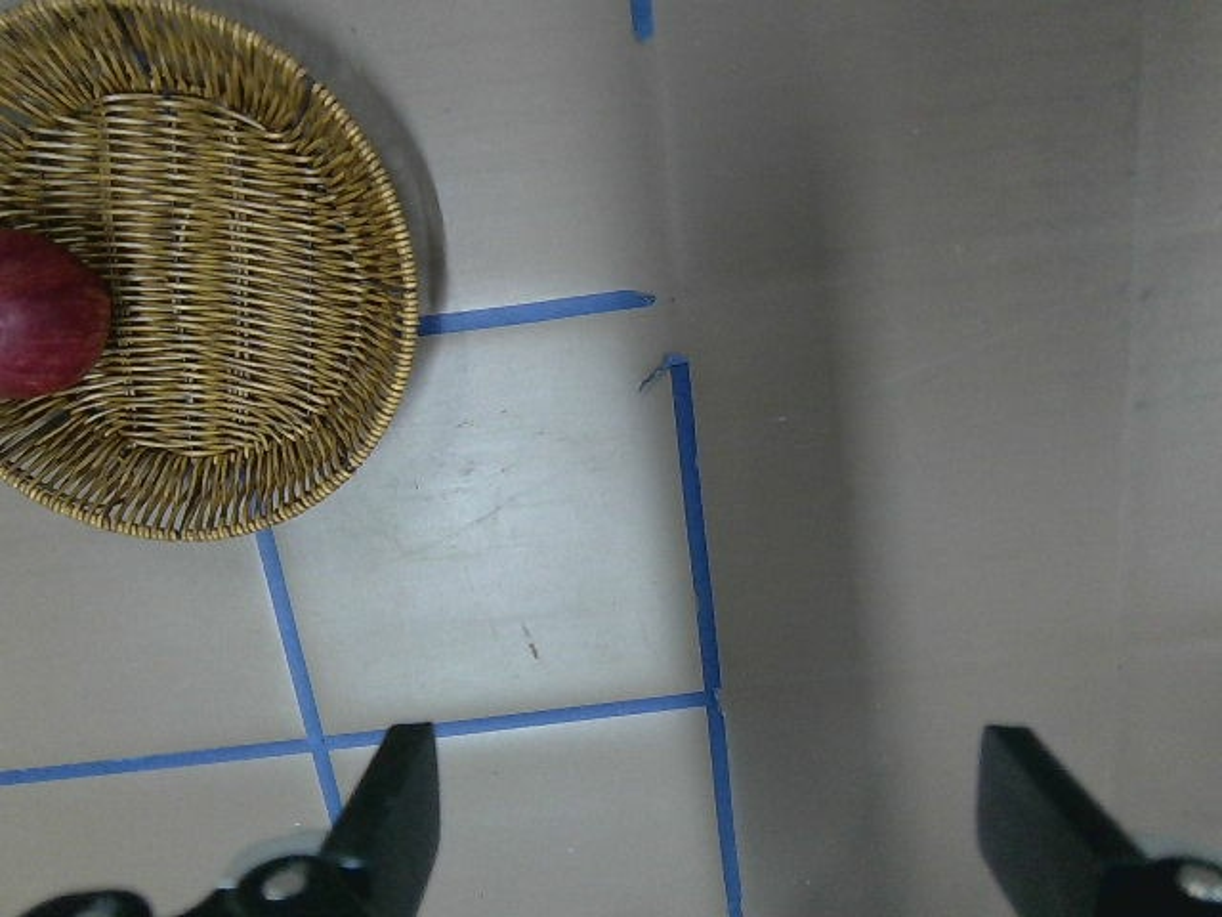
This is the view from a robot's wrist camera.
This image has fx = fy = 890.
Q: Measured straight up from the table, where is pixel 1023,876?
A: approximately 36.7 cm
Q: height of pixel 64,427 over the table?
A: approximately 1.7 cm
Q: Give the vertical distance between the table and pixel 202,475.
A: approximately 1.6 cm
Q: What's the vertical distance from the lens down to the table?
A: approximately 46.4 cm
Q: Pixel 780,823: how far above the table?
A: approximately 0.0 cm
